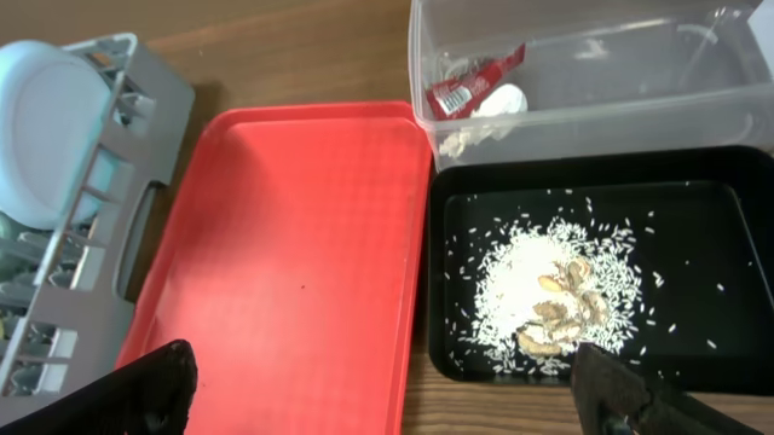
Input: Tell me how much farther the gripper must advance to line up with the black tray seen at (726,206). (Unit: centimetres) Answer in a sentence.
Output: Along the gripper's pointing direction, the black tray seen at (726,206) lies ahead of the fingertips by 23.2 cm.
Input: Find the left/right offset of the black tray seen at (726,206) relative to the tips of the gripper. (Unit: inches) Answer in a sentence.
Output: Lining my fingers up with the black tray seen at (726,206) takes a sideways move of 11.3 in to the right.
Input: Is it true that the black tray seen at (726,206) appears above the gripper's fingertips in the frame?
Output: Yes.
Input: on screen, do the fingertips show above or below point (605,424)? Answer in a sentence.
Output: The fingertips appear above point (605,424) in the image.
